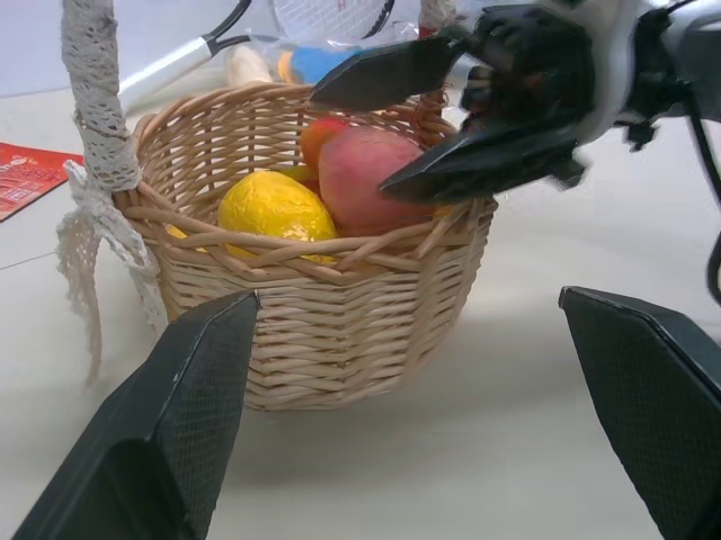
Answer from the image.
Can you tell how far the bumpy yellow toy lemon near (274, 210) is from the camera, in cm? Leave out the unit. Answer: 21.6
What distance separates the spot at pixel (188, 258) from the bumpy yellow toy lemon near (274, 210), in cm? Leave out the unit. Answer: 5.3
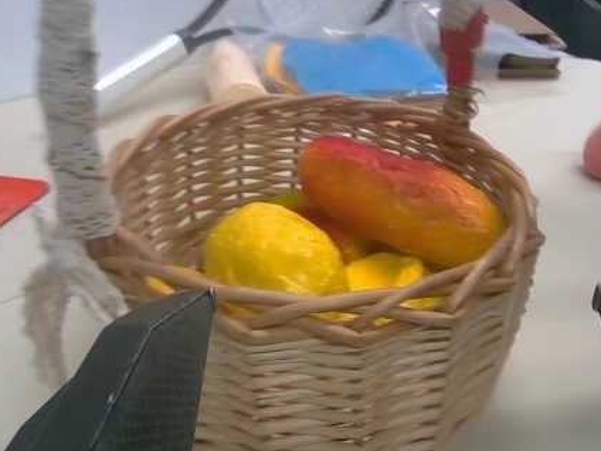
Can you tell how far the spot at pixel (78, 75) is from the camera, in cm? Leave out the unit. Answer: 17.6
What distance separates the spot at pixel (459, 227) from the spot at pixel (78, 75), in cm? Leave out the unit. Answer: 17.4
